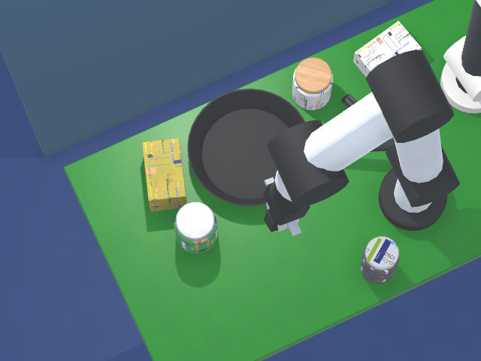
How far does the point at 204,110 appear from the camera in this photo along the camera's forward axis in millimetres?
3017

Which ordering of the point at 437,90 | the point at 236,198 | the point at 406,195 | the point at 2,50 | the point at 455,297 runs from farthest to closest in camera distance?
1. the point at 455,297
2. the point at 2,50
3. the point at 236,198
4. the point at 406,195
5. the point at 437,90

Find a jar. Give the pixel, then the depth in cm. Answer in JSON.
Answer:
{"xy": [379, 259], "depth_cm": 285.3}

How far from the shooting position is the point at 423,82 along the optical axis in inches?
91.91

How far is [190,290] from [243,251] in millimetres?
127

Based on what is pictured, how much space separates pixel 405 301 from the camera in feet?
12.68

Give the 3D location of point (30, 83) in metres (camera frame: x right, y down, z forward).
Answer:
(-0.476, -0.219, 3.513)

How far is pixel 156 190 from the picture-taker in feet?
9.64

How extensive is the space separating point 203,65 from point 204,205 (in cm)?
105.1

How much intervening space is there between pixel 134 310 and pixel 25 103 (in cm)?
83.8

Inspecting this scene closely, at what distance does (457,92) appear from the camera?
303.4 centimetres

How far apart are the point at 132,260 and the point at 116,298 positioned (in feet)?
3.00

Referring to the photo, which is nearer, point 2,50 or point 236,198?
point 236,198

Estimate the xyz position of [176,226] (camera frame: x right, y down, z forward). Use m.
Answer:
(-0.118, 0.085, 2.891)

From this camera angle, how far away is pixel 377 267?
284.9 cm

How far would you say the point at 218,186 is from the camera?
3013mm

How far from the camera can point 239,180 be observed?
3016 mm

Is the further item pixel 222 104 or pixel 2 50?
pixel 2 50
